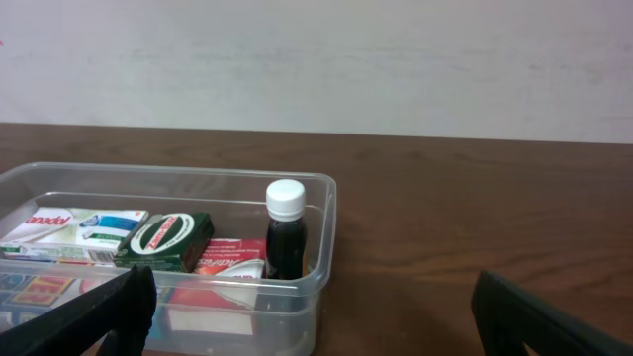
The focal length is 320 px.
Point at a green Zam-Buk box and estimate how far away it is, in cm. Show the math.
Location: (168, 243)
Endpoints: (125, 242), (208, 242)
Span in pixels = 208 - 125 = 83 px
True span ≈ 7.0 cm
Distance = focal length * true span / span in pixels = 320 * 7.0 / 83 = 27.0 cm
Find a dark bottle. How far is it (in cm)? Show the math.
Location: (287, 237)
Endpoints: (268, 229), (306, 229)
Span in pixels = 306 - 268 = 38 px
True span ≈ 2.9 cm
Distance = focal length * true span / span in pixels = 320 * 2.9 / 38 = 24.4 cm
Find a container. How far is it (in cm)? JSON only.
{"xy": [262, 324], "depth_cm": 22.3}
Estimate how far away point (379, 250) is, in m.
0.35
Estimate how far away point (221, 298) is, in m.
0.21
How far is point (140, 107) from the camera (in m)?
0.62
